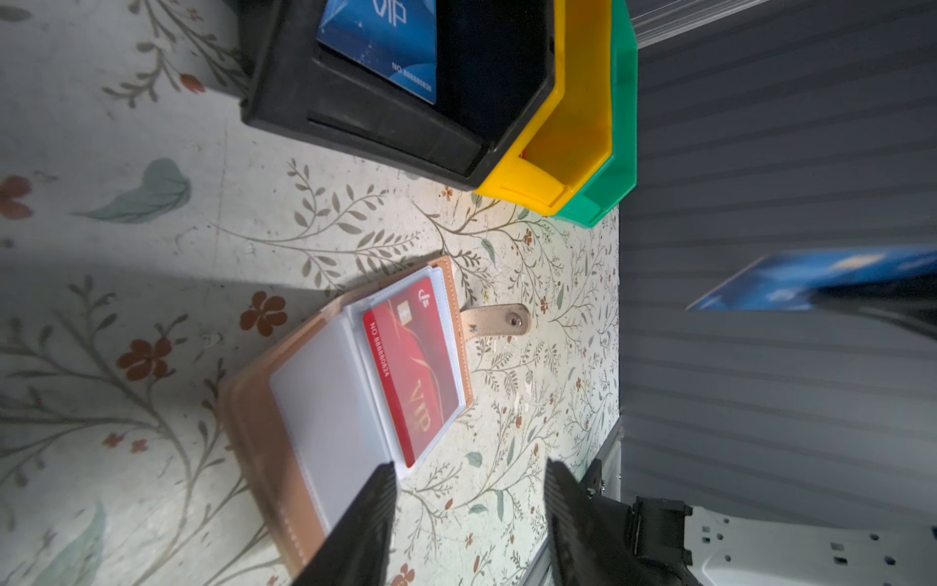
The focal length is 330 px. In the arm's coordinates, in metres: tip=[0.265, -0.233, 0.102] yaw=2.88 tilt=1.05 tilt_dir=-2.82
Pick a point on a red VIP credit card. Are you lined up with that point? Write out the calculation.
Red VIP credit card: pixel (416, 374)
Where the gripper would land if lowered vertically: (323, 426)
Gap right in the picture ≈ 0.053 m
Gap up in the picture ≈ 0.011 m
Picture right, in the arm's axes = (cos(yaw), sin(yaw)) = (cos(2.88), sin(2.88)) = (-0.966, 0.259)
Picture up, in the arm's axes = (-sin(yaw), cos(yaw)) = (-0.259, -0.966)
Move = gap right · picture right + gap up · picture up = 0.053 · (-0.966, 0.259) + 0.011 · (-0.259, -0.966) = (-0.054, 0.003) m
Goal = tip + move = (0.265, -0.233) + (-0.054, 0.003) = (0.211, -0.230) m
Length of the move = √((-0.054)² + 0.003²) = 0.054 m
Lined up (within 0.02 m)? 0.054 ≥ 0.02, so no
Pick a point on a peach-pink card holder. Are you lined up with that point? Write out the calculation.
Peach-pink card holder: pixel (264, 457)
Where the gripper would land if lowered vertically: (323, 426)
Gap right in the picture ≈ -0.023 m
Gap up in the picture ≈ -0.004 m
Picture right, in the arm's axes = (cos(yaw), sin(yaw)) = (cos(2.88), sin(2.88)) = (-0.966, 0.259)
Picture up, in the arm's axes = (-sin(yaw), cos(yaw)) = (-0.259, -0.966)
Move = gap right · picture right + gap up · picture up = -0.023 · (-0.966, 0.259) + (-0.004) · (-0.259, -0.966) = (0.023, -0.002) m
Goal = tip + move = (0.265, -0.233) + (0.023, -0.002) = (0.288, -0.235) m
Length of the move = √(0.023² + (-0.002)²) = 0.023 m
Lined up (within 0.02 m)? 0.023 ≥ 0.02, so no
